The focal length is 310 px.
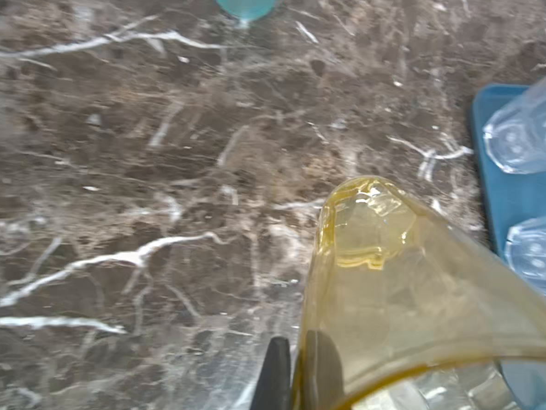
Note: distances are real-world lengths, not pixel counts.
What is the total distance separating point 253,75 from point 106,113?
0.12 meters

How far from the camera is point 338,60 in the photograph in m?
0.29

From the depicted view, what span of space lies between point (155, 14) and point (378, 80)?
213 mm

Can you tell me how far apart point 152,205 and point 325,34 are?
0.715 ft

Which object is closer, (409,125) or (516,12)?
(409,125)

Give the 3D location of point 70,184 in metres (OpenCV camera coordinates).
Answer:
(-0.145, -0.015, 0.237)

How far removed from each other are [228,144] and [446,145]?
0.22 meters

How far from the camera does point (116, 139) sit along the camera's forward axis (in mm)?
247

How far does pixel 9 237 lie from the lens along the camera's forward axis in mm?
228

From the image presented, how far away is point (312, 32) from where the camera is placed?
0.29m

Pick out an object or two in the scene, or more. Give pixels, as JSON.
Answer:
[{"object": "amber-yellow glass", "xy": [408, 286]}]

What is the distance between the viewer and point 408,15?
0.32m

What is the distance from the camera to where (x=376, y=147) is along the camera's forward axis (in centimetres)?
28.7

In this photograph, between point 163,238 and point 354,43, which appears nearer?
point 163,238

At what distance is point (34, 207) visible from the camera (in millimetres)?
232

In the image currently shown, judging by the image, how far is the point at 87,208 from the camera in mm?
238

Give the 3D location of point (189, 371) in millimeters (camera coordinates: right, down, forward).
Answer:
(-58, 109, 237)
